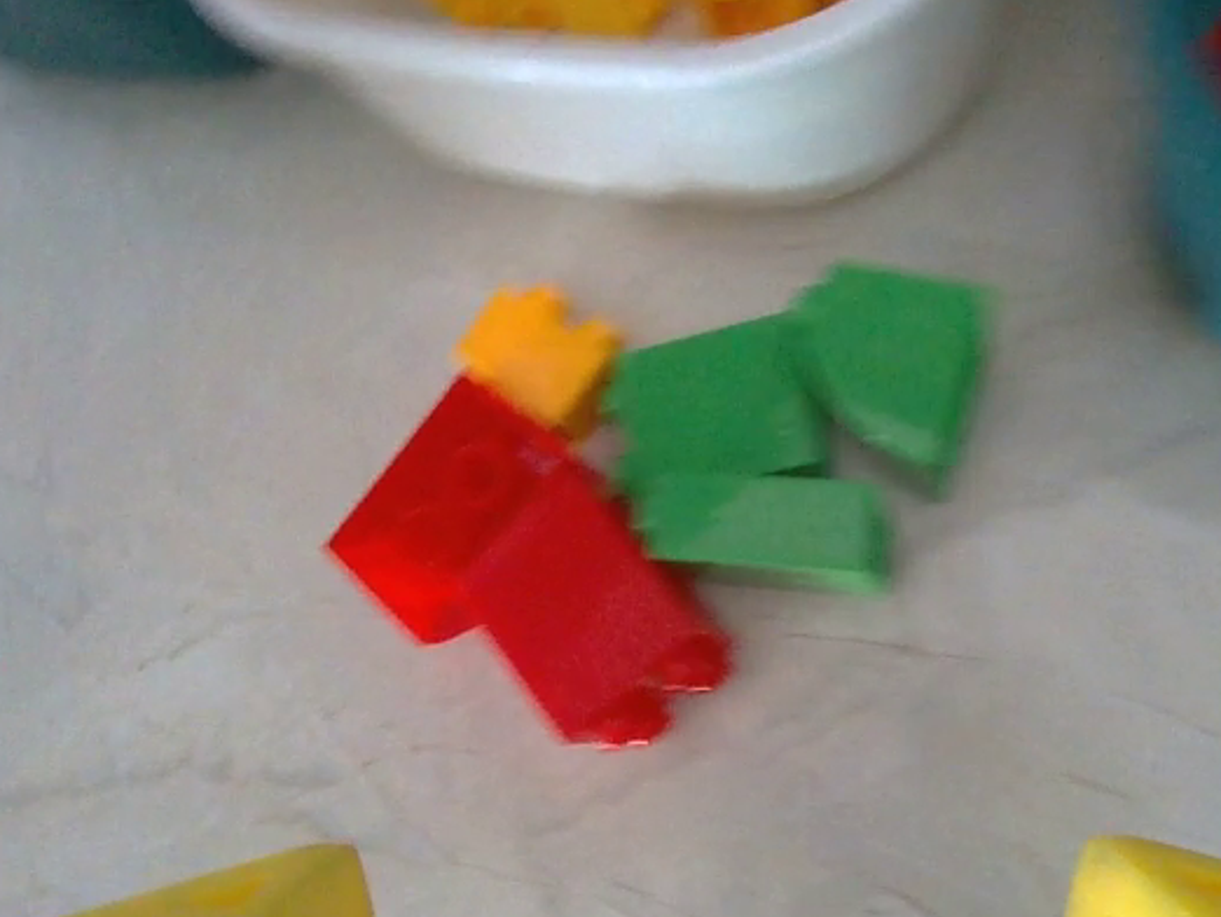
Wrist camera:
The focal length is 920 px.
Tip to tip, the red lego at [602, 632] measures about 2 inches.
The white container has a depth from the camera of 6 inches.
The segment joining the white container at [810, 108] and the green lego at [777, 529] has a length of 3 inches.
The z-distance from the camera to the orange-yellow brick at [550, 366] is 7 inches.
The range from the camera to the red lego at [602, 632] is 6 inches.
